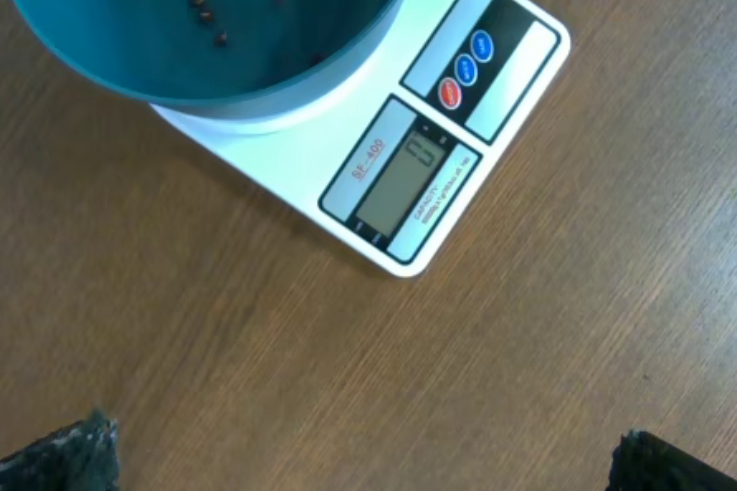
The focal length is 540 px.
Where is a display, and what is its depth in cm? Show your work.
Pixel: (410, 169)
Edge pixels: (372, 225), (429, 141)
Size in the image = sqrt((429 - 372)^2 + (225 - 141)^2) = 102 px
Physical size: about 5.1 cm
Depth = focal length * physical size / size in the image = 540 * 5.1 / 102 = 27.0 cm
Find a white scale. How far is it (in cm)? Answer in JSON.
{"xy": [380, 157], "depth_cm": 26.8}
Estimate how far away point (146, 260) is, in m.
0.295
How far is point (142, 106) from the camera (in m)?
0.302
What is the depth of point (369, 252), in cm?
26.9
